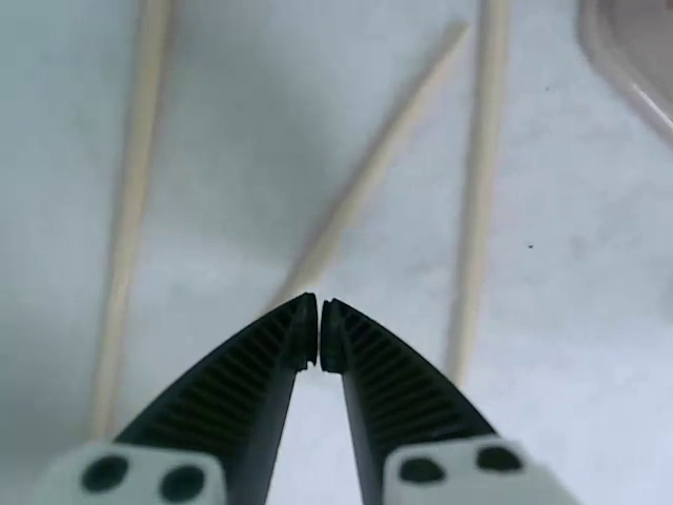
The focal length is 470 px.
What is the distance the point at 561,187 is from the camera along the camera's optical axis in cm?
14.7

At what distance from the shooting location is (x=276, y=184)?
139mm

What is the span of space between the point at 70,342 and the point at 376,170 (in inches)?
4.09

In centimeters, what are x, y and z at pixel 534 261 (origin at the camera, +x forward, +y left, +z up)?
(15.0, -6.0, -0.3)

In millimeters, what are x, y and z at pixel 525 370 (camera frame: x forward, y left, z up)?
(157, -59, -39)

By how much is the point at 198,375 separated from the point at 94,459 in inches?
1.07

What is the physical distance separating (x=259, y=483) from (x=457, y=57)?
0.396ft

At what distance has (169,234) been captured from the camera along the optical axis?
13.9 centimetres

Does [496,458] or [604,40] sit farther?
[604,40]

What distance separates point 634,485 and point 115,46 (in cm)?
22.0

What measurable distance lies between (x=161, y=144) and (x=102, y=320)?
55mm

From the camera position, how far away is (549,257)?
0.151 m

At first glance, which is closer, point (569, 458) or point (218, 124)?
point (218, 124)

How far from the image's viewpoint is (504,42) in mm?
137

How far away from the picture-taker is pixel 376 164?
14.0 centimetres

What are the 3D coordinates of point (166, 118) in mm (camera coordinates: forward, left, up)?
(133, 50, 38)

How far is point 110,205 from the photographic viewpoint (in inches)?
5.31

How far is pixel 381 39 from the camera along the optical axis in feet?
0.439

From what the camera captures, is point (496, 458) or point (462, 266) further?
point (462, 266)

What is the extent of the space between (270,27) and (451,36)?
0.051 m

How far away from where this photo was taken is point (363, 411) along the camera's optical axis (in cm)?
9.2

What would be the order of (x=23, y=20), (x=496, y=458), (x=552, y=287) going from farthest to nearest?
(x=552, y=287) > (x=23, y=20) > (x=496, y=458)

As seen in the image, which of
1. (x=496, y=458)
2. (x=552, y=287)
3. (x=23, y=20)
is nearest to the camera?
(x=496, y=458)
